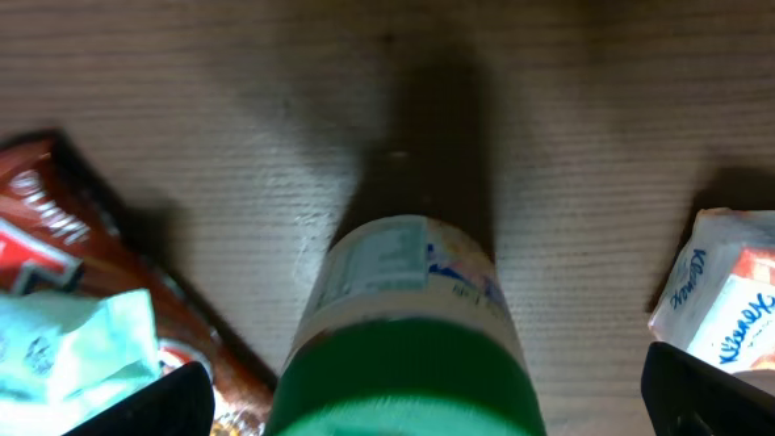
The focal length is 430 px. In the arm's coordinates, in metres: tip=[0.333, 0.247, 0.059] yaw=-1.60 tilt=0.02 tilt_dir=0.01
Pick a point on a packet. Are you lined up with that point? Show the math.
Packet: pixel (749, 306)
Where the gripper would land: (415, 391)
Offset right in the image ≈ 0.104 m
Offset up in the image ≈ -0.004 m
Image right, in the arm's axes = (cos(yaw), sin(yaw)) = (cos(-1.60), sin(-1.60)) = (-0.029, -1.000)
Image up, in the arm's axes = (-sin(yaw), cos(yaw)) = (1.000, -0.029)
Move = offset right · image right + offset up · image up = 0.104 · (-0.029, -1.000) + (-0.004) · (1.000, -0.029) = (-0.007, -0.104) m
Target = tip + move = (0.333, 0.247) + (-0.007, -0.104) = (0.326, 0.143) m
Length of the move = √((-0.007)² + (-0.104)²) = 0.104 m
Lined up (within 0.02 m)? 0.104 ≥ 0.02, so no
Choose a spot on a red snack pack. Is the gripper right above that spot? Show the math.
Red snack pack: pixel (66, 254)
Where the gripper would land: (415, 391)
Offset right in the image ≈ -0.111 m
Offset up in the image ≈ 0.011 m
Image right, in the arm's axes = (cos(yaw), sin(yaw)) = (cos(-1.60), sin(-1.60)) = (-0.029, -1.000)
Image up, in the arm's axes = (-sin(yaw), cos(yaw)) = (1.000, -0.029)
Move = offset right · image right + offset up · image up = -0.111 · (-0.029, -1.000) + 0.011 · (1.000, -0.029) = (0.014, 0.111) m
Target = tip + move = (0.333, 0.247) + (0.014, 0.111) = (0.347, 0.358) m
Length of the move = √(0.014² + 0.111²) = 0.112 m
Lined up (within 0.02 m)? 0.112 ≥ 0.02, so no
